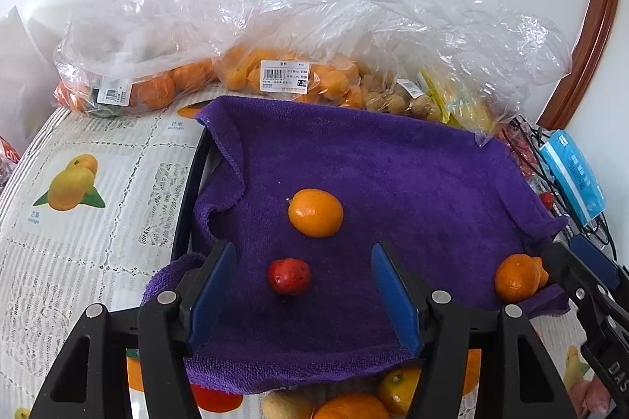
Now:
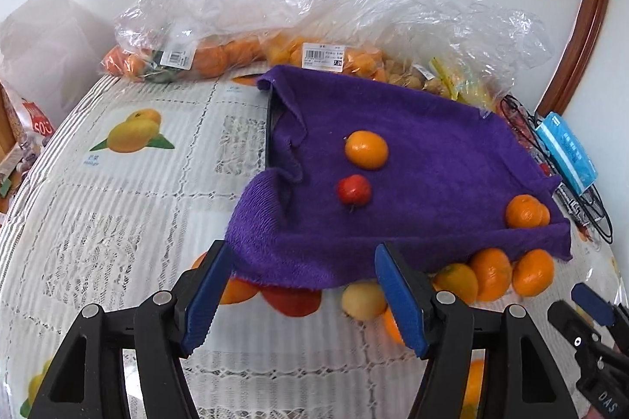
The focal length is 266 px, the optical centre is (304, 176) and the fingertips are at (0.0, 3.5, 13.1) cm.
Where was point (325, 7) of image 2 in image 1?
[273, 20]
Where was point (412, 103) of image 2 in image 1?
[391, 132]
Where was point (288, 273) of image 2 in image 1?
[199, 378]
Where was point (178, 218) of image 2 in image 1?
[103, 295]
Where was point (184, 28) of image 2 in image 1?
[120, 57]
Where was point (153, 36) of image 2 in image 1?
[90, 71]
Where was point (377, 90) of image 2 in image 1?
[345, 120]
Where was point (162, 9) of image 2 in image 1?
[96, 36]
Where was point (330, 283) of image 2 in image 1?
[249, 392]
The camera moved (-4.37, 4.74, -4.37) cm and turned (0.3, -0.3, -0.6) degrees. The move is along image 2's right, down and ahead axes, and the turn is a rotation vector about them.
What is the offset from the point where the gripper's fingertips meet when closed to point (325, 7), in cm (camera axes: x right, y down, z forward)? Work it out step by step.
Same point in image 1: (273, 20)
Lens distortion: too large to triangulate
Depth by eye ≈ 21.8 cm
Right of the camera ≈ 2.1 cm
Down from the camera ≈ -16.3 cm
Offset = (right, down, depth) - fingertips = (2.1, -16.3, 21.8) - (0.0, 3.5, 13.1) = (2.1, -19.8, 8.7) cm
Between the fingers? no
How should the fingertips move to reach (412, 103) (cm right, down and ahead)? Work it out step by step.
Same point in image 1: (391, 132)
Lens distortion: too large to triangulate
Depth by eye ≈ 29.9 cm
Right of the camera ≈ 13.3 cm
Down from the camera ≈ -9.0 cm
Offset = (right, down, depth) - fingertips = (13.3, -9.0, 29.9) - (0.0, 3.5, 13.1) = (13.3, -12.5, 16.8) cm
Between the fingers? no
